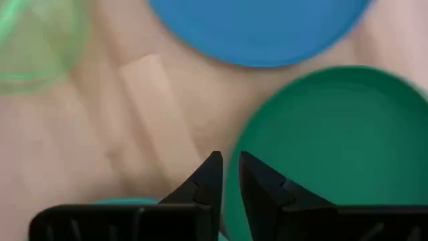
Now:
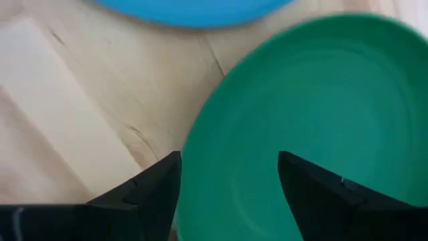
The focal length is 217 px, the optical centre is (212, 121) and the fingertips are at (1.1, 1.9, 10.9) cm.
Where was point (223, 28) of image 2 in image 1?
[270, 68]
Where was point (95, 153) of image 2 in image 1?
[173, 140]
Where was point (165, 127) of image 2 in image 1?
[223, 126]
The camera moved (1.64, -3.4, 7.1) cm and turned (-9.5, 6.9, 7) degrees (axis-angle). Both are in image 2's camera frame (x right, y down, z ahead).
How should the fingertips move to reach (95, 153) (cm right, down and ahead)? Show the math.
Match in image 1: (173, 140)
Lens distortion: small
Corrected for the turn = (173, 140) rotated by (9.5, -6.9, -7) degrees = (146, 110)
Shift in x = 146 − 95 = 51 px
Pixels from centre = 146 − 212 = -66 px
Depth = (focal length × move right − pixels from centre × move ahead) / shift = (217 × 1.64 − (-66) × 7.1) / 51 = (355.88 − (-468.6)) / 51 = 824.48 / 51 = 16.2 cm
Right of the camera = (x − centre x) × depth / focal length = (95 − 212) × 16.2 / 217 = -8.7 cm
Down from the camera = (y − centre y) × depth / focal length = (153 − 121) × 16.2 / 217 = 2.4 cm
From the fingertips = (right, down, depth) − fingertips = (-8.7, 2.4, 16.2) − (1.1, 1.9, 10.9) = (-9.8, 0.5, 5.3) cm
Would closing now pinch that exact spot? no
